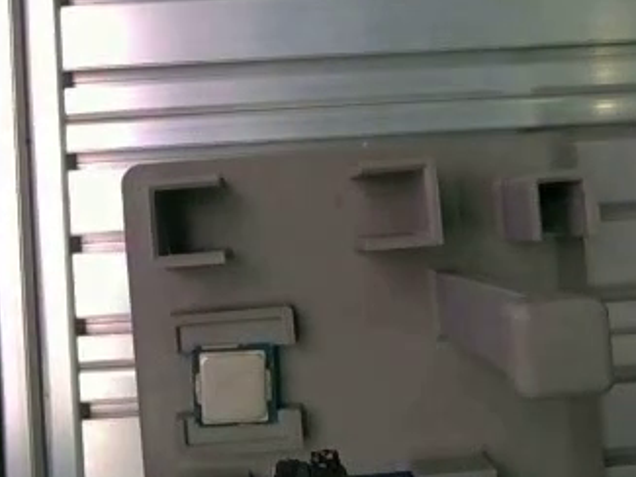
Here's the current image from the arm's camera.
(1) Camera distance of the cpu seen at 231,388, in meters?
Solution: ~0.355 meters
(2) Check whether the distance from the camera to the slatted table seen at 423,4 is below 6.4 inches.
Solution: No
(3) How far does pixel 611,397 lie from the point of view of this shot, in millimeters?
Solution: ~392 millimeters
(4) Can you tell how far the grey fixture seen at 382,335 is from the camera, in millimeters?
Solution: ~374 millimeters
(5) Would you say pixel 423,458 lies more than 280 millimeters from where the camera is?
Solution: Yes
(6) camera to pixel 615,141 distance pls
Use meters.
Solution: ~0.389 meters
